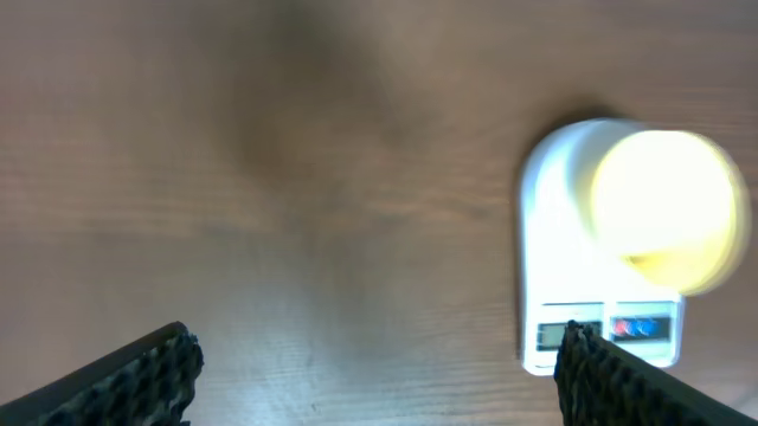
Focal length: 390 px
1. How far ahead along the tool axis is the white scale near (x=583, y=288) from the TCP?
(a) 0.204 metres
(b) 0.059 metres
(c) 0.109 metres
a
2. The white scale - right of the hand or not?
(a) No
(b) Yes
b
